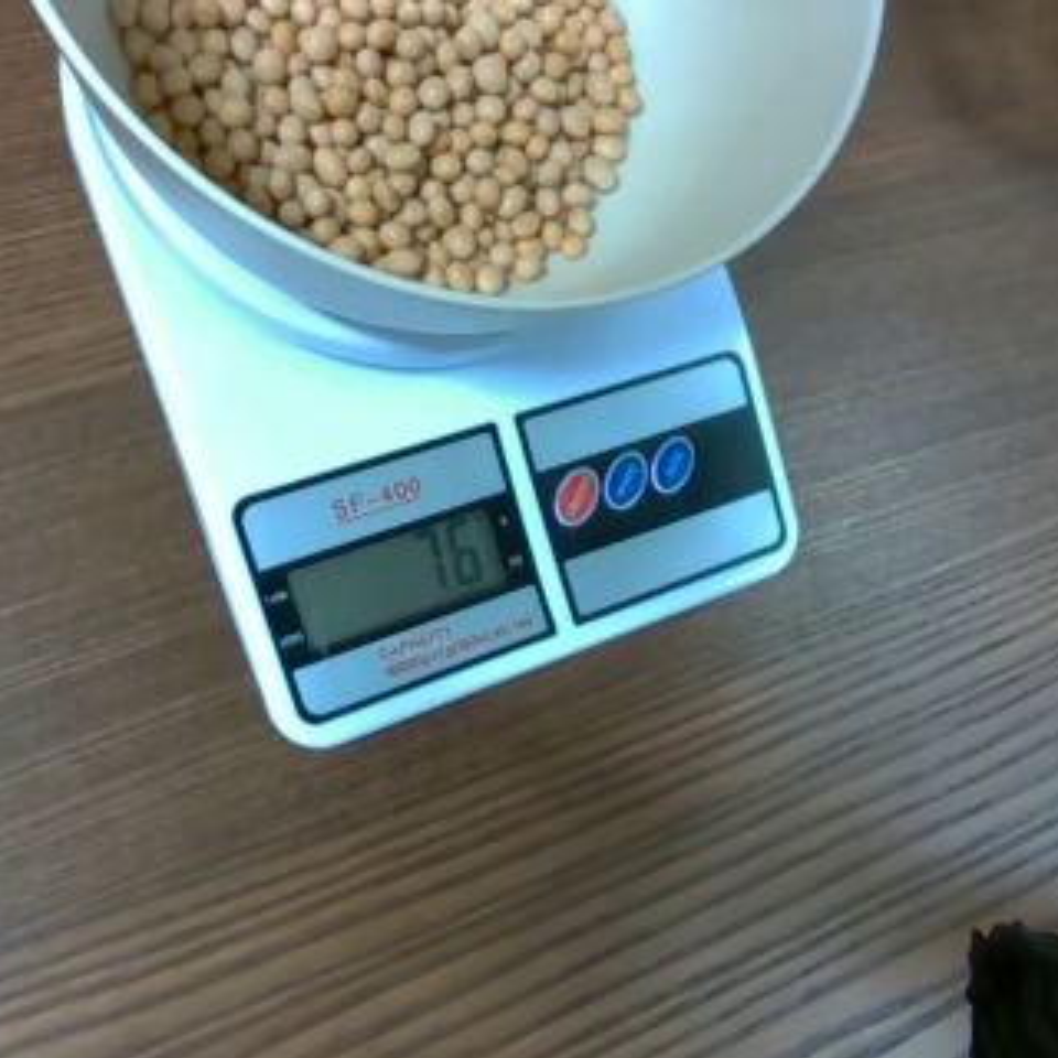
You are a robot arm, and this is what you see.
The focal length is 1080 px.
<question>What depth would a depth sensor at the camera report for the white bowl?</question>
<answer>Approx. 23.5cm.</answer>
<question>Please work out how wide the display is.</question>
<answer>Approx. 2.0cm.</answer>
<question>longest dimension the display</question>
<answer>Approx. 5.1cm.</answer>
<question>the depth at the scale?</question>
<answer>Approx. 26.5cm.</answer>
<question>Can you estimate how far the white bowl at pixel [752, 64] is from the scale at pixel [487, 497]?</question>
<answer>Approx. 11.4cm.</answer>
